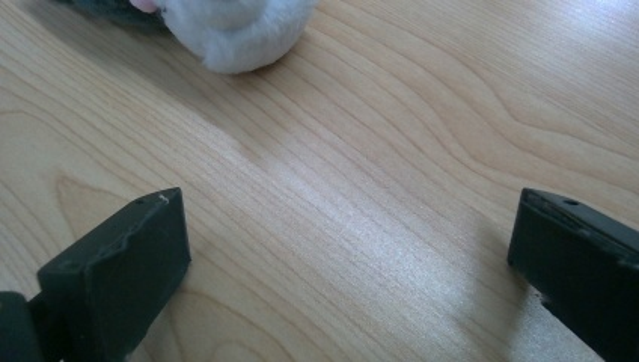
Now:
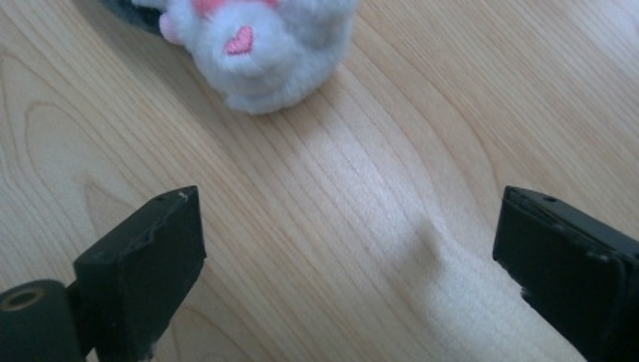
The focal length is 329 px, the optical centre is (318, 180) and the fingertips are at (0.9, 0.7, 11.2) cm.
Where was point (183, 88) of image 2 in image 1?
[159, 75]
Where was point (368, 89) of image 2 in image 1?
[347, 45]
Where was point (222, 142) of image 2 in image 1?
[206, 114]
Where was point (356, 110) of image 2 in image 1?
[340, 64]
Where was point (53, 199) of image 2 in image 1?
[17, 201]
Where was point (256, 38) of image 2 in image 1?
out of view
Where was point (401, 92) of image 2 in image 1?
[380, 42]
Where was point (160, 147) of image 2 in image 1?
[139, 130]
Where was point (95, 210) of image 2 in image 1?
[68, 204]
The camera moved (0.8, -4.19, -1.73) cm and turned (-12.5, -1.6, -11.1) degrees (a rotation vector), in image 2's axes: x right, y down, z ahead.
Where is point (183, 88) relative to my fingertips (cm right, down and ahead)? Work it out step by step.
In image 1: (159, 75)
Lens distortion: small
With the camera's turn undone = (159, 75) rotated by (12.5, 1.6, 11.1) degrees = (186, -41)
Disparity in y = -41 − 88 = -129 px
Pixels from centre = -41 − 180 = -221 px
Depth = (focal length × move down − pixels from centre × move ahead) ÷ disparity = (329 × (-4.19) − (-221) × (-1.73)) ÷ (-129) = (-1378.51 − 382.33) ÷ (-129) = -1760.84 ÷ (-129) = 13.6 cm
Right of the camera = (x − centre x) × depth ÷ focal length = (183 − 318) × 13.6 ÷ 329 = -5.6 cm
Down from the camera = (y − centre y) × depth ÷ focal length = (88 − 180) × 13.6 ÷ 329 = -3.8 cm
Offset = (right, down, depth) − fingertips = (-5.6, -3.8, 13.6) − (0.9, 0.7, 11.2) = (-6.5, -4.5, 2.4) cm
Is that point where the fingertips would close? no
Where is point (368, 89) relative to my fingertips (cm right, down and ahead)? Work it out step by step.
In image 1: (347, 45)
Lens distortion: small
With the camera's turn undone = (347, 45) rotated by (12.5, 1.6, 11.1) degrees = (397, -38)
Disparity in y = -38 − 89 = -127 px
Pixels from centre = -38 − 180 = -218 px
Depth = (focal length × move down − pixels from centre × move ahead) ÷ disparity = (329 × (-4.19) − (-218) × (-1.73)) ÷ (-127) = (-1378.51 − 377.14) ÷ (-127) = -1755.65 ÷ (-127) = 13.8 cm
Right of the camera = (x − centre x) × depth ÷ focal length = (368 − 318) × 13.8 ÷ 329 = 2.1 cm
Down from the camera = (y − centre y) × depth ÷ focal length = (89 − 180) × 13.8 ÷ 329 = -3.8 cm
Offset = (right, down, depth) − fingertips = (2.1, -3.8, 13.8) − (0.9, 0.7, 11.2) = (1.2, -4.5, 2.6) cm
Is that point where the fingertips would close? no
